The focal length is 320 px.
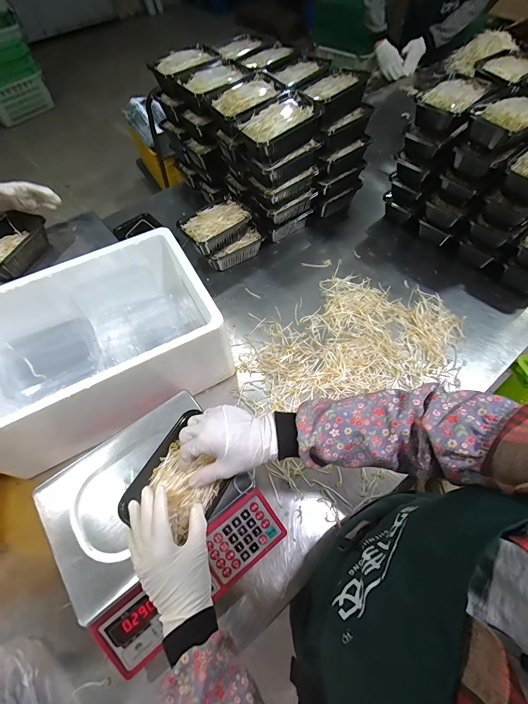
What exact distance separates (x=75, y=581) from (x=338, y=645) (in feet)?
1.247

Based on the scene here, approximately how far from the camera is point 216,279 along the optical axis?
896 mm

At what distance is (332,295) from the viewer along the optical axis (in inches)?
33.45

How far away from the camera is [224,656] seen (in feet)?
1.086

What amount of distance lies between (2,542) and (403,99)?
1934 mm

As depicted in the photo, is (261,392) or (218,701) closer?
(218,701)

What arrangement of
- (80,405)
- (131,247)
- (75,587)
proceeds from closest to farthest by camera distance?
(75,587)
(80,405)
(131,247)

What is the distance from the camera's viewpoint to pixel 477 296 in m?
0.834

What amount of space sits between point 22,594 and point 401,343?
884 millimetres

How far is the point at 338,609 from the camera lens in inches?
12.95

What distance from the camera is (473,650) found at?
8.32 inches

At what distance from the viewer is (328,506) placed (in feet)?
1.933

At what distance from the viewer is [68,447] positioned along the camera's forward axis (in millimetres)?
631

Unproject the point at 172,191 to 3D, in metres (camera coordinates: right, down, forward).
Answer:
(-0.316, -0.555, 1.108)

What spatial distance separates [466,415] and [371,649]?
227 millimetres

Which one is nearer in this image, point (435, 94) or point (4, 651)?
point (4, 651)

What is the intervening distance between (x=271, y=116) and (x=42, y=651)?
1.089 metres

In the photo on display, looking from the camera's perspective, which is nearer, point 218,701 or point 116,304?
point 218,701

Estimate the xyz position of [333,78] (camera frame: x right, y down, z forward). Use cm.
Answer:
(17.1, -66.9, 78.7)

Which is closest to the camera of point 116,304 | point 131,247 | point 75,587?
point 75,587

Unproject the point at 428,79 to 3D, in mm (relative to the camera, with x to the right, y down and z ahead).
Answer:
(739, -1224, 1445)

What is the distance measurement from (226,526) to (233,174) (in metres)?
0.857

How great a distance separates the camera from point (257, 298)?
2.825 ft
